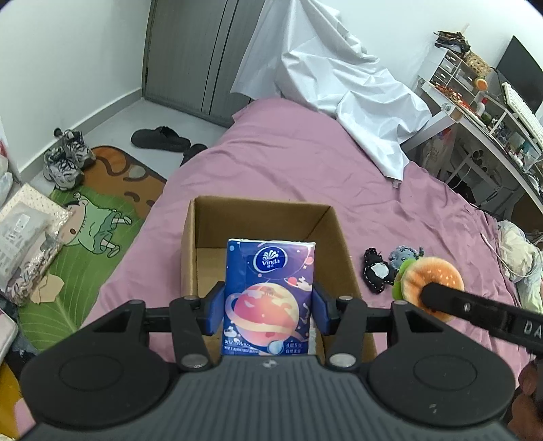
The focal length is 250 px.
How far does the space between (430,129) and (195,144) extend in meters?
0.998

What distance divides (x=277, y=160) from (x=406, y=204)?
11.74 inches

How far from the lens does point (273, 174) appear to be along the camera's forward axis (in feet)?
1.377

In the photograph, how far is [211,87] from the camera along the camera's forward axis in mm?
1180

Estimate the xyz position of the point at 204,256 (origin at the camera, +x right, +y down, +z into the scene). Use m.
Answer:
(-0.079, 0.038, 0.301)

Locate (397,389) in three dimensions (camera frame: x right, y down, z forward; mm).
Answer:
(31, 39, 45)

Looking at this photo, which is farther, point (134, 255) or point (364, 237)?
point (364, 237)

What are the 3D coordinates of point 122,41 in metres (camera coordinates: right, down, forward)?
(-0.752, -0.946, 0.872)

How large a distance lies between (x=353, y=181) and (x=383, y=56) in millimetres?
787

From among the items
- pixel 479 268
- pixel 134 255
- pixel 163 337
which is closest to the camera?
pixel 163 337

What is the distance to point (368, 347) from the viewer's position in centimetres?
19.8

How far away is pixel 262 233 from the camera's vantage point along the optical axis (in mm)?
302

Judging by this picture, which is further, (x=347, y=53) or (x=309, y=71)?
(x=347, y=53)

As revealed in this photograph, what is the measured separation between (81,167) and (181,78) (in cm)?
74.4

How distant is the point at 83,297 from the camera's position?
590 millimetres

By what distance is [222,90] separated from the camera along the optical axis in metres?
1.183

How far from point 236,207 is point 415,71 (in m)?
1.096

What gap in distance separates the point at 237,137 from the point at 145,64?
122.7cm

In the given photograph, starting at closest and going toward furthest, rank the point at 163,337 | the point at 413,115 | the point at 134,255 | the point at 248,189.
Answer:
1. the point at 163,337
2. the point at 134,255
3. the point at 248,189
4. the point at 413,115

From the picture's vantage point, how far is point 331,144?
559mm

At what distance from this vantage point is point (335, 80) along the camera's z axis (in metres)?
0.702

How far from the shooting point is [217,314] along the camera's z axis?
0.112 metres

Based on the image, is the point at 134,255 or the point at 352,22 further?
the point at 352,22
